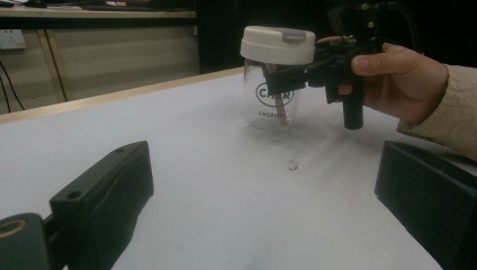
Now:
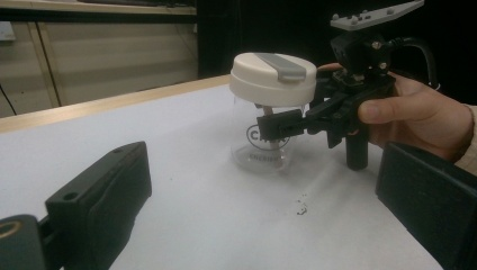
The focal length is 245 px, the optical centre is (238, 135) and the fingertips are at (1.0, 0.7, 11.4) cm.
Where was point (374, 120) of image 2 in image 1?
[364, 72]
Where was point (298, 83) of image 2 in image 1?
[299, 43]
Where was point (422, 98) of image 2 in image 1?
[406, 54]
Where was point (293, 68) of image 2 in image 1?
[294, 31]
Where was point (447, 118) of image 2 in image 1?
[426, 70]
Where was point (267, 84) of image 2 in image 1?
[273, 44]
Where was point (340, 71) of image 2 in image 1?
[336, 40]
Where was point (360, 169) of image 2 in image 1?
[356, 128]
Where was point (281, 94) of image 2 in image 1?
[286, 53]
